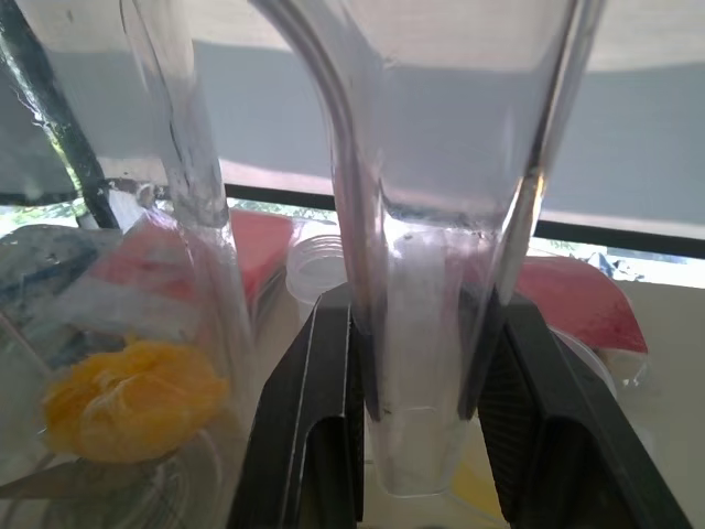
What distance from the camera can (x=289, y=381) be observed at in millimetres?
62

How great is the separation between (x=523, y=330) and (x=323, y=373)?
0.106 ft

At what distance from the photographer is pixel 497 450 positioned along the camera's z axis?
7.1 cm

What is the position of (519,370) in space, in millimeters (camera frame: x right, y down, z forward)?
(25, 15, 63)

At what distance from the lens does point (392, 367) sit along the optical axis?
0.073 meters

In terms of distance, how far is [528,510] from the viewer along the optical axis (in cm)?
6.5

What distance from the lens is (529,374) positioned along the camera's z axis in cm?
6.2

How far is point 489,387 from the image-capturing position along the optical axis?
0.237ft

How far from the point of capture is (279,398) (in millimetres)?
61

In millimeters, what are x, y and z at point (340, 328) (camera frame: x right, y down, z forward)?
(-1, 10, 68)

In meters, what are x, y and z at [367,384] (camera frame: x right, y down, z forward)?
(0.003, 0.021, 0.077)

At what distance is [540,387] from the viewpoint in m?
0.060

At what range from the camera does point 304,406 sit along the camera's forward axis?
5.9 centimetres
